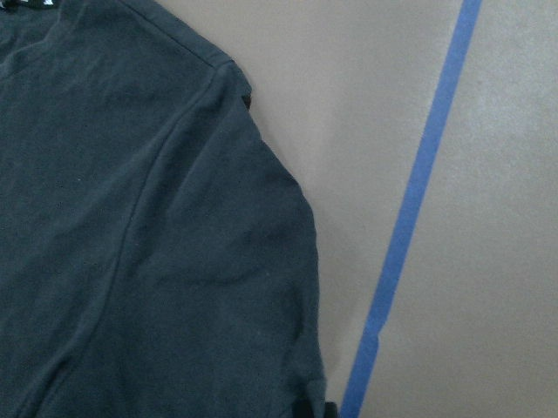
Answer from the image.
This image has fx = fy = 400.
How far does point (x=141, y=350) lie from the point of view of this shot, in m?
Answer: Around 0.235 metres.
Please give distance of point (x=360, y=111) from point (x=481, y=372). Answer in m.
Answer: 0.150 metres
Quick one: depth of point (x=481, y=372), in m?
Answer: I'd say 0.194 metres.
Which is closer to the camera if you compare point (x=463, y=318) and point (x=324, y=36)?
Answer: Point (x=463, y=318) is the nearer one.
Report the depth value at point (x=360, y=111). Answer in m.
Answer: Roughly 0.234 metres from the viewpoint.
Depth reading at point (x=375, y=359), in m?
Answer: Roughly 0.206 metres from the viewpoint.
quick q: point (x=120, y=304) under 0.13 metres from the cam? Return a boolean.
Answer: false
